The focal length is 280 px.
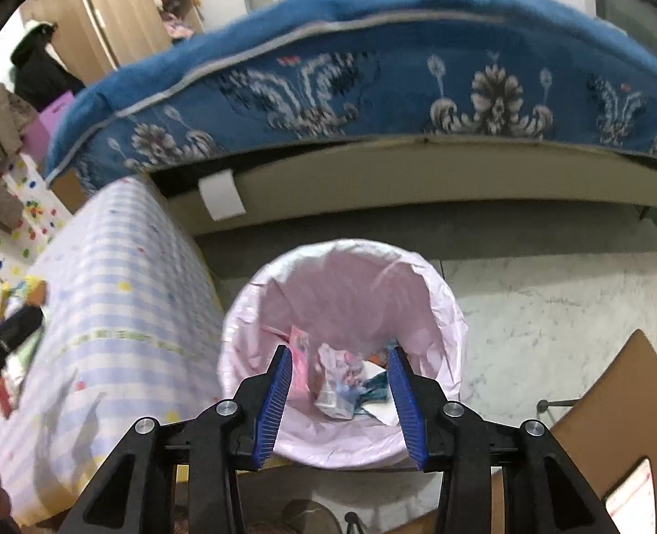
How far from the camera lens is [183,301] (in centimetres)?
35.3

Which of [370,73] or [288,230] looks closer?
[370,73]

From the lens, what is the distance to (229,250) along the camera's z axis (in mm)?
814

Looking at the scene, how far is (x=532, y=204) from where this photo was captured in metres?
0.670

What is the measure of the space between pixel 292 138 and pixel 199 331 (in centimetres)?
33.0

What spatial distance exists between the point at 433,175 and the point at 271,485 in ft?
2.230

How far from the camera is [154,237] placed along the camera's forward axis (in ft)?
1.227

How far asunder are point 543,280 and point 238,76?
74.3 centimetres

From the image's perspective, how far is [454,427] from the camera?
0.065 meters

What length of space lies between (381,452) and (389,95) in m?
0.446

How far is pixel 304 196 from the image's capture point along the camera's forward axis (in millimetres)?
568

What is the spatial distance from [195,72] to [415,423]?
47.2 centimetres

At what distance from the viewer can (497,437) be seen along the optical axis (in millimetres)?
62

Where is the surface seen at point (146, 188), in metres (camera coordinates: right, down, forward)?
(-0.349, -0.156, 0.448)

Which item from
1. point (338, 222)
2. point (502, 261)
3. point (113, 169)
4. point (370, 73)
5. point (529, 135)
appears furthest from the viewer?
point (338, 222)

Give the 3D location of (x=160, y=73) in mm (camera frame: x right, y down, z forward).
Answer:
(-269, -312, 314)

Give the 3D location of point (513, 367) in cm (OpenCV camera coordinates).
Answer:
(36.7, 19.5, 44.8)

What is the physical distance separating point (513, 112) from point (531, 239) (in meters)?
0.399

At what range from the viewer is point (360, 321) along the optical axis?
17.69 inches

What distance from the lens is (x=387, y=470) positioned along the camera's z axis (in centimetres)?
39.9

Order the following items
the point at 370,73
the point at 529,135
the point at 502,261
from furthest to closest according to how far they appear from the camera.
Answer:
1. the point at 502,261
2. the point at 529,135
3. the point at 370,73

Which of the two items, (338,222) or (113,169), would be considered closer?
(113,169)

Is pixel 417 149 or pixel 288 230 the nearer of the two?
pixel 417 149
